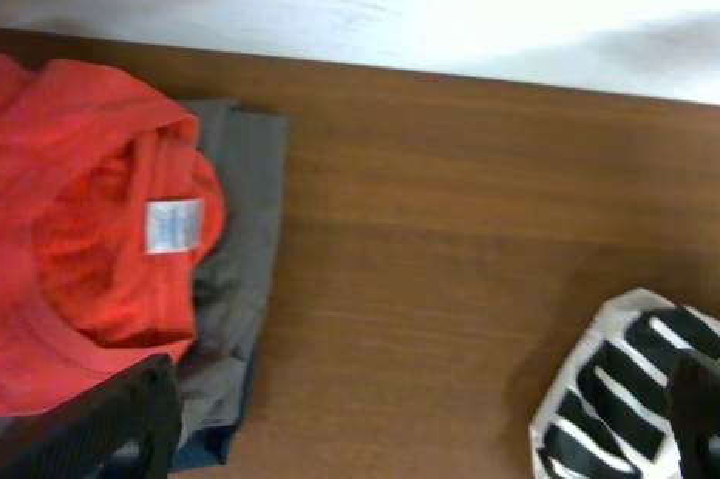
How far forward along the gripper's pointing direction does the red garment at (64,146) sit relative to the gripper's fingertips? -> Looks like 24.1 centimetres.
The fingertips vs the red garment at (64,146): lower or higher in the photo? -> In the photo, the fingertips appear lower than the red garment at (64,146).
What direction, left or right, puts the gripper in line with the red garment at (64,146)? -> Should be left.
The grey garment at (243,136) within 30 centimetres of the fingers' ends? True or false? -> false
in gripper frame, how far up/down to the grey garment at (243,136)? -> Move 5.9 centimetres down.
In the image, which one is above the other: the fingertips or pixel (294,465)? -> In the image, the fingertips are above pixel (294,465).
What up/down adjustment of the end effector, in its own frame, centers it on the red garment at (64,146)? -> You'd move 3.9 centimetres down.
